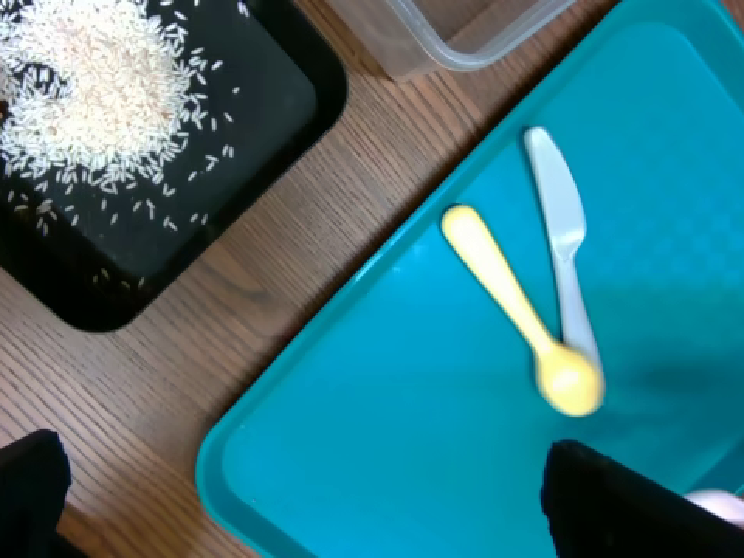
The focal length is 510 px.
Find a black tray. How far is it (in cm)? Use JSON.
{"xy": [282, 67], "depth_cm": 27.1}
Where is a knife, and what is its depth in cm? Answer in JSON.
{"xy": [564, 222], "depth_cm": 29.9}
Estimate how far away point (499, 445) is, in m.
0.330
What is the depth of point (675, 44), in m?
0.288
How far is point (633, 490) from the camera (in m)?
0.072
